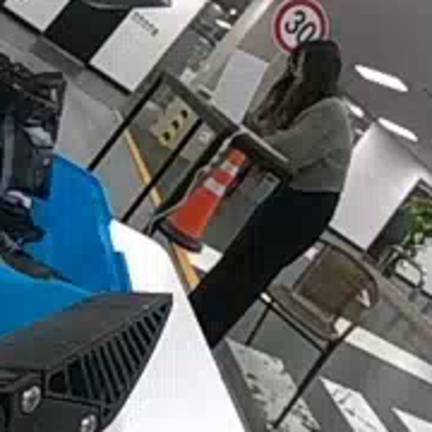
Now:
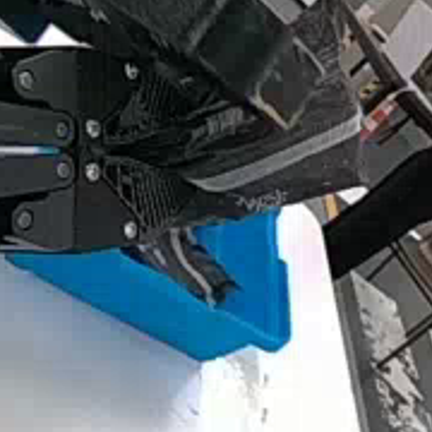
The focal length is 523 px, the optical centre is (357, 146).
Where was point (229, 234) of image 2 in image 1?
[61, 244]
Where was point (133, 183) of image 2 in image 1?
moved
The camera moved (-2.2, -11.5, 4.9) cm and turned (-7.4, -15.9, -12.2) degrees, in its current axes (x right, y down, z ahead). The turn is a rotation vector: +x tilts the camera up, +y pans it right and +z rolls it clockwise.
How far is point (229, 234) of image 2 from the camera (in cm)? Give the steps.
Same point in image 1: (61, 244)
Lens distortion: small
Corrected for the turn = (61, 244) rotated by (7.4, 15.9, 12.2) degrees = (226, 126)
Shift in y = 126 - 234 = -108 px
Pixels from centre = 126 - 146 = -20 px
Depth = (focal length * move down - pixels from centre * move ahead) / shift = (523 * (-11.5) - (-20) * 4.9) / (-108) = (-6014.5 - (-98)) / (-108) = -5916.5 / (-108) = 54.8 cm
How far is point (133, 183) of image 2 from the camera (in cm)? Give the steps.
Same point in image 1: it moved, so can't triangulate
Estimated depth ≈ 16.1 cm
